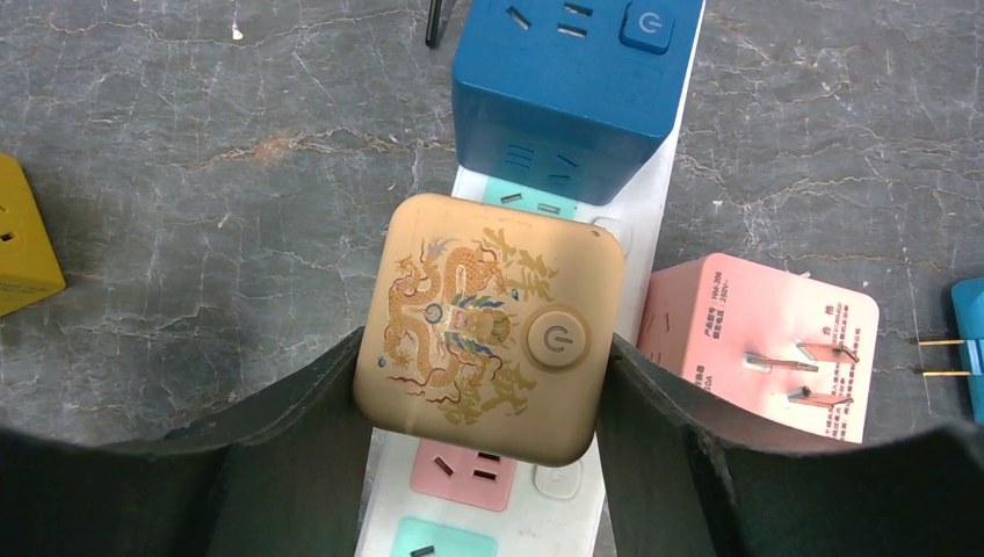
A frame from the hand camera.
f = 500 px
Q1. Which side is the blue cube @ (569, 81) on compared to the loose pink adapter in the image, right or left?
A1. left

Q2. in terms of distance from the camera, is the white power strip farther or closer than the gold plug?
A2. farther

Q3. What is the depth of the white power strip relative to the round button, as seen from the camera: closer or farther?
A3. farther

